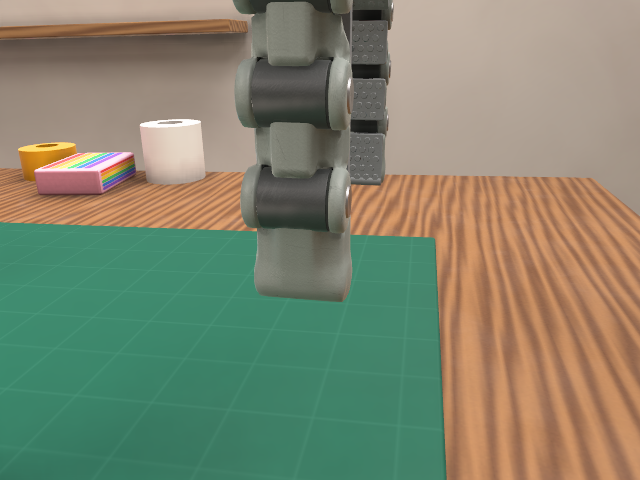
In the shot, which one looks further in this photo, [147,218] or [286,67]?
[147,218]

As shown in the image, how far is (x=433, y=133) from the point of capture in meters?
1.54

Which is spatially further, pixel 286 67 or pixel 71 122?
pixel 71 122

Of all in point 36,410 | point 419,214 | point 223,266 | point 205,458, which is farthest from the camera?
point 419,214

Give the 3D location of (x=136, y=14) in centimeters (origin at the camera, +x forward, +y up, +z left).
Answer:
(158.1, 64.0, 52.1)

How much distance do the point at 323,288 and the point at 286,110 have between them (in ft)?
0.15

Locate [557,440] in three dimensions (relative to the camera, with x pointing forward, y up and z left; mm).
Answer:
(300, -108, -128)

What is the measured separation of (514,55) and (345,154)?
4.847ft

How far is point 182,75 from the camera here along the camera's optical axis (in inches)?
63.61

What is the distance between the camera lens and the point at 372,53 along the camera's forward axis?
242 millimetres

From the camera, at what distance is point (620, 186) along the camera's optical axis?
4.933 feet

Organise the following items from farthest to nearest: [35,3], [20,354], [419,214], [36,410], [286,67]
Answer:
1. [35,3]
2. [419,214]
3. [20,354]
4. [36,410]
5. [286,67]

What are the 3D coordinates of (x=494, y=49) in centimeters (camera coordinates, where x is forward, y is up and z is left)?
(144.7, 49.5, -45.3)

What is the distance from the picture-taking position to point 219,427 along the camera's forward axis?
0.31 m

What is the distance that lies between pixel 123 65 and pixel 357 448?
1.60 metres

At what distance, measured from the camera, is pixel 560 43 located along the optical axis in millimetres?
1415

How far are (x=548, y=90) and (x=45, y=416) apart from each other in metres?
1.45

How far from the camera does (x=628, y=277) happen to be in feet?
1.64

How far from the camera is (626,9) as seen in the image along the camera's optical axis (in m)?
1.36

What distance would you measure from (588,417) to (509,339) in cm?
9.1

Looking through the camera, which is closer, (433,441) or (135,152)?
(433,441)

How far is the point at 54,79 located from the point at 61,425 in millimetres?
1635

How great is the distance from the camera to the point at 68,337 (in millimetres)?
412
